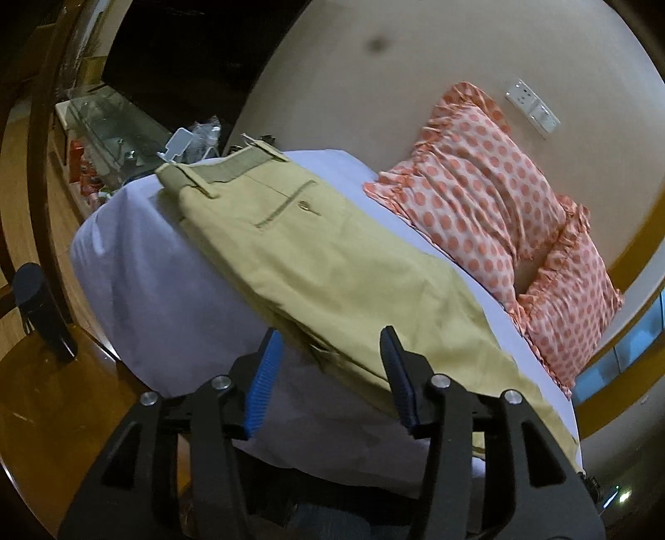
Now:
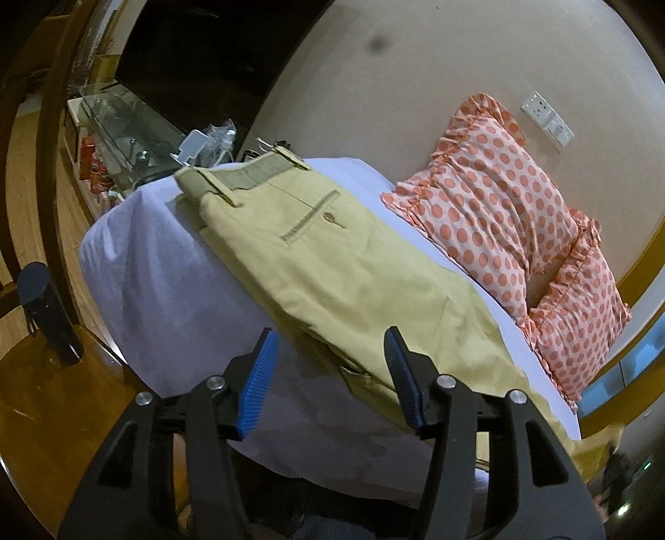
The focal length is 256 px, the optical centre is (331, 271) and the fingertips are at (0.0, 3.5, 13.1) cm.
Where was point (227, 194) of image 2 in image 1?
[204, 186]
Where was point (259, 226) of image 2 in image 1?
[234, 215]
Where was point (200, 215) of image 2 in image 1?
[178, 208]
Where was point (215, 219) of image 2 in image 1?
[192, 210]
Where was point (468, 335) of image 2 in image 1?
[450, 318]
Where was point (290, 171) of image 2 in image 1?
[268, 164]
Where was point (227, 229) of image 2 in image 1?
[202, 219]
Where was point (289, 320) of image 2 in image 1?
[259, 300]
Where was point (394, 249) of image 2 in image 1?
[370, 235]
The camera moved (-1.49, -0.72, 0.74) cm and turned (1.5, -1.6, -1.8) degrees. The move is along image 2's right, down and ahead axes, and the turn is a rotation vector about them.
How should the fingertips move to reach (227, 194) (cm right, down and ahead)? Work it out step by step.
Same point in image 1: (204, 186)
Lens distortion: too large to triangulate
Depth ≈ 16.5 cm
Right of the camera ≈ -7.4 cm
Down from the camera ≈ -5.5 cm
Offset = (right, down, depth) − fingertips = (-7.4, -5.5, 16.5) − (0.0, 3.5, 13.1) = (-7.4, -9.0, 3.4) cm
Between the fingers? no
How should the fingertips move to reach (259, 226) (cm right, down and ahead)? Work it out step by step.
Same point in image 1: (234, 215)
Lens distortion: too large to triangulate
Depth ≈ 17.0 cm
Right of the camera ≈ -4.9 cm
Down from the camera ≈ -3.1 cm
Offset = (right, down, depth) − fingertips = (-4.9, -3.1, 17.0) − (0.0, 3.5, 13.1) = (-4.9, -6.6, 3.9) cm
Between the fingers? no
